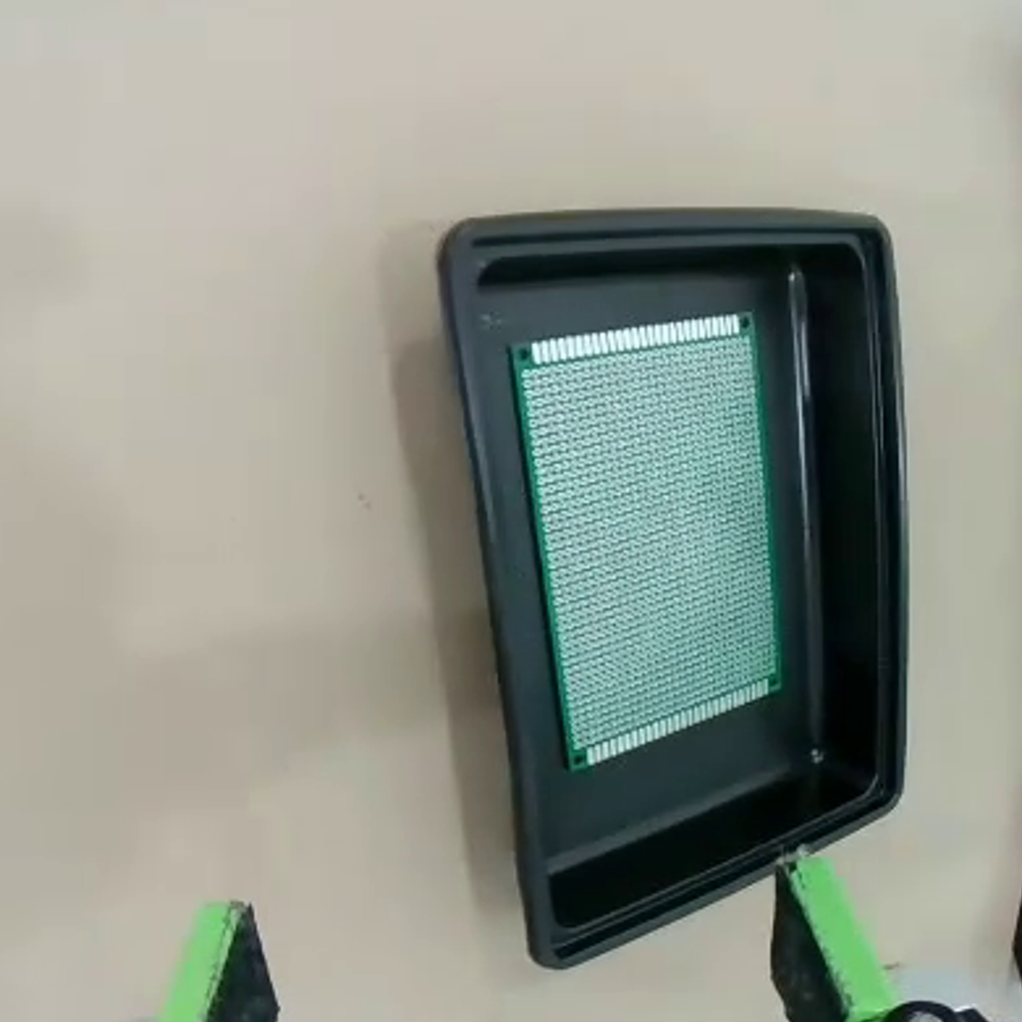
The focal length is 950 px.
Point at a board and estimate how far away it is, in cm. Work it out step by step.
Position in the image: (648, 541)
Edge pixels: (630, 327), (685, 727)
Apparent size = sqrt((685 - 630)^2 + (727 - 327)^2) = 404 px
Real size: about 11.4 cm
Distance from the camera = focal length * real size / apparent size = 950 * 11.4 / 404 = 26.8 cm
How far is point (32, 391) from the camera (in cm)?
17.4
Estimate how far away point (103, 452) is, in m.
0.184
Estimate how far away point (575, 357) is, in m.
0.231
